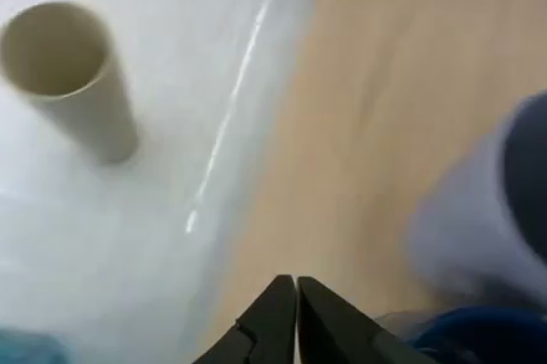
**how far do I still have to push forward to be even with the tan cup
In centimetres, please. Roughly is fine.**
23 cm

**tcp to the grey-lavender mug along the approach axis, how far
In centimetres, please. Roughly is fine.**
11 cm

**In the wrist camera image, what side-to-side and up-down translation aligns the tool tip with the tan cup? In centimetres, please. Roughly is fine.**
Left 16 cm and up 7 cm

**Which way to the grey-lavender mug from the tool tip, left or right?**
Right

